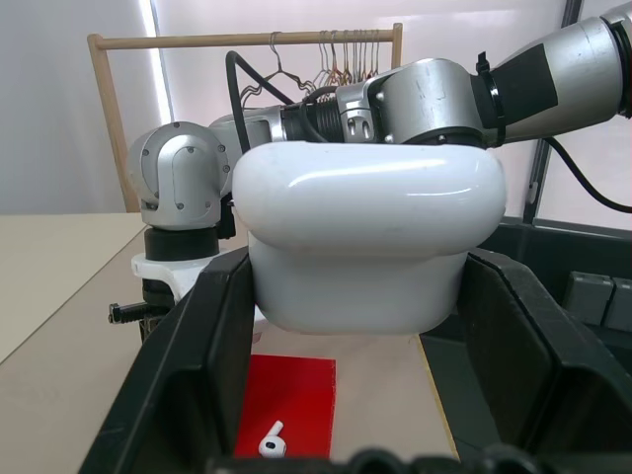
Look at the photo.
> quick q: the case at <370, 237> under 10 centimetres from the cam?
Yes
